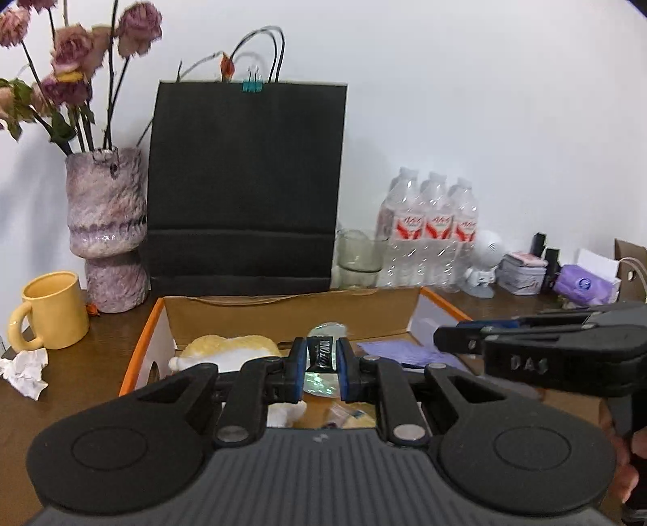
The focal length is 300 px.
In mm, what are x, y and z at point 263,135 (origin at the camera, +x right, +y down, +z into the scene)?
(-72, -170, 346)

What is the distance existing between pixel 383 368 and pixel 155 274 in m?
0.369

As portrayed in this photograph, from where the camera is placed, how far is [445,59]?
1.442ft

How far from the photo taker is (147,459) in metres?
0.044

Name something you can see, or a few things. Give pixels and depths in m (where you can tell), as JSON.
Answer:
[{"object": "flower vase", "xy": [107, 230], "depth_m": 0.329}, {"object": "wooden table", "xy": [81, 364], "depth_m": 0.262}, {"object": "yellow-and-white plush toy", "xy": [230, 350], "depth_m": 0.218}, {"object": "shiny packet", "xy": [324, 355]}, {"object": "cardboard box", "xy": [291, 311], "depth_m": 0.345}, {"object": "purple cloth", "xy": [400, 350], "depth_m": 0.330}]

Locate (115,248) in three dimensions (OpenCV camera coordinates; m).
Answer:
(-0.279, -0.031, 0.340)

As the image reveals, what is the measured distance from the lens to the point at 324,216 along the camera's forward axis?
1.275 feet

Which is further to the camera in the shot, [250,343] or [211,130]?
[211,130]

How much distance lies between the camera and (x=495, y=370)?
0.115 meters

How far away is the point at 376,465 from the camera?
0.160 feet

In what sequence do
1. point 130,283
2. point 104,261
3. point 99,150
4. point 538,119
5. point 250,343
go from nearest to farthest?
point 250,343, point 99,150, point 104,261, point 130,283, point 538,119

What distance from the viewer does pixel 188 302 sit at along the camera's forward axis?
30.7 cm

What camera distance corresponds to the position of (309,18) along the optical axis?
37.5cm

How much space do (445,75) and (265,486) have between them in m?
0.632

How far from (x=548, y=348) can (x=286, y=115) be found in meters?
0.363

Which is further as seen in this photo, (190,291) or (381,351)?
(190,291)

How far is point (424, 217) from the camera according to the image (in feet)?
1.623

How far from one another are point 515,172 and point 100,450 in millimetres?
754
